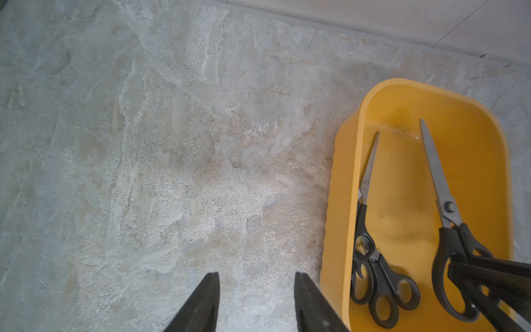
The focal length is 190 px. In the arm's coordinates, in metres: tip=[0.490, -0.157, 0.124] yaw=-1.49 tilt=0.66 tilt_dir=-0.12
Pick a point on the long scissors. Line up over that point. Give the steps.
Long scissors: at (384, 280)
Spot straight below the gripper: (244, 240)
Error right in the picture ≈ 0.157 m
Error up in the picture ≈ -0.043 m
Picture right, in the arm's axes = (cos(yaw), sin(yaw)) = (cos(-1.49), sin(-1.49)) = (0.081, -0.997)
Picture up, in the arm's axes = (-sin(yaw), cos(yaw)) = (0.997, 0.081)
Move = error right × picture right + error up × picture up = 0.157 × (0.081, -0.997) + (-0.043) × (0.997, 0.081) = (-0.030, -0.160) m
Goal = tip + move = (0.490, -0.157) + (-0.030, -0.160) = (0.460, -0.317) m
Distance to move = √((-0.030)² + (-0.160)²) = 0.163 m
Lined up before the move (within 0.02 m)? 0.163 ≥ 0.02, so no
